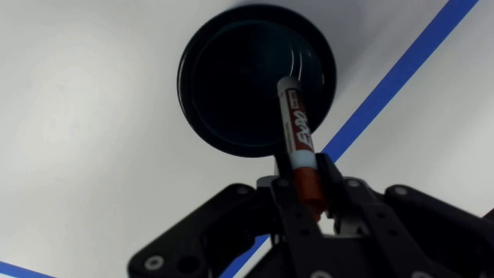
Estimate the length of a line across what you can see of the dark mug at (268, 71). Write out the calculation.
Real size ≈ 10.2 cm
Edges: (186, 119), (325, 39)
Size in pixels = √((325 − 186)² + (119 − 39)²) = 160 px
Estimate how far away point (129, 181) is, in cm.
32.1
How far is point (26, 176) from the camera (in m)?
0.308
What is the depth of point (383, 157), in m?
0.330
